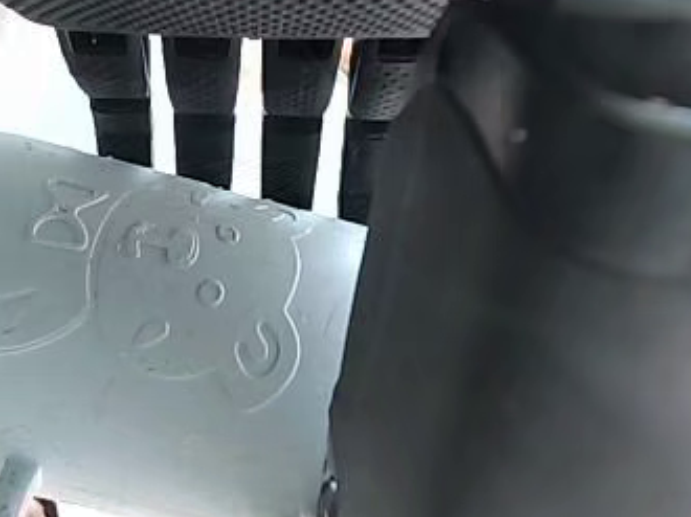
which nearer the spot at (160,361) or the spot at (482,74): The spot at (482,74).
the spot at (340,467) or the cup at (109,338) farther away: The cup at (109,338).
camera-nearest of the spot at (193,99) and the spot at (323,356): The spot at (323,356).
sensor-to-spot at (501,84) distance: 1.9 in.
